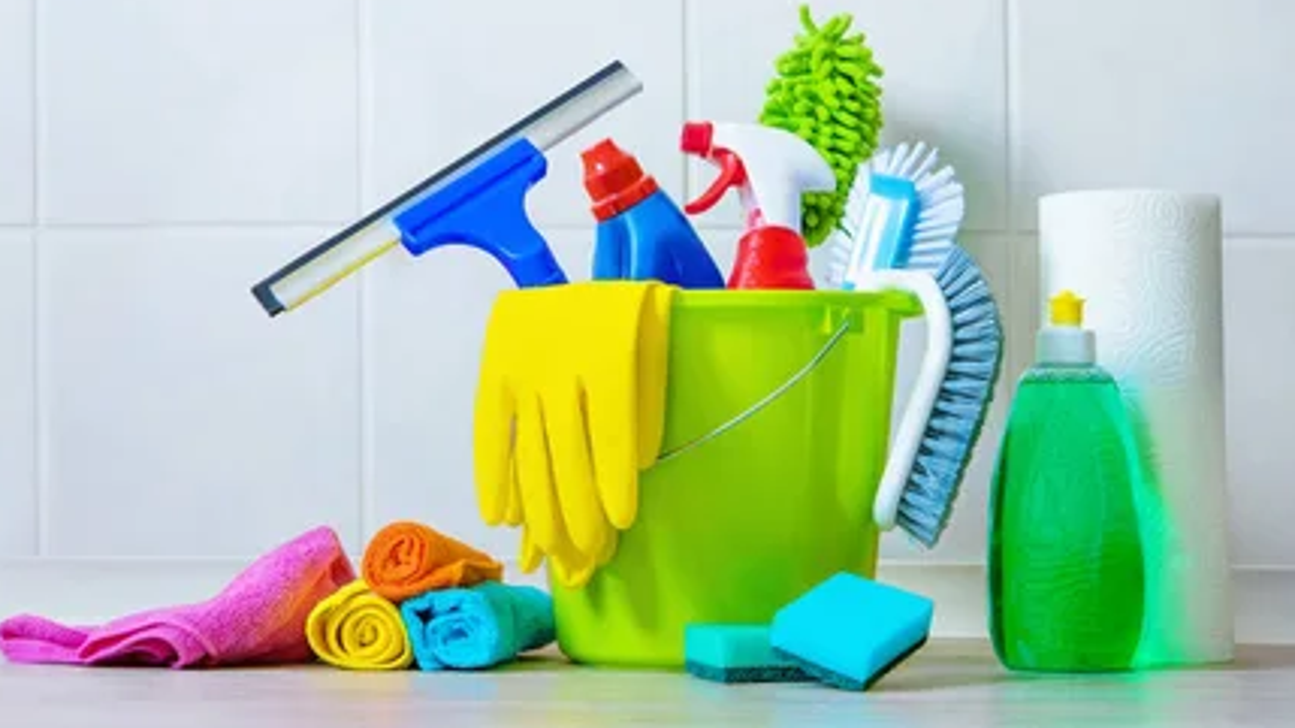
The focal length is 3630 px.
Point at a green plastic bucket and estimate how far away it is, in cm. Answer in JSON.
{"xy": [750, 469], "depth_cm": 194.1}
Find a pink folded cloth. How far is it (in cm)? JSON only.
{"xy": [206, 623], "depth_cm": 197.4}
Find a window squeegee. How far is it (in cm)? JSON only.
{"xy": [463, 203], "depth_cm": 199.9}
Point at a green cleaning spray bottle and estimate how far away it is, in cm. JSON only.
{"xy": [1067, 515], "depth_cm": 192.3}
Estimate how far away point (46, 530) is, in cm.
223.8
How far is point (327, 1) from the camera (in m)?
2.259
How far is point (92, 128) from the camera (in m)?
2.256
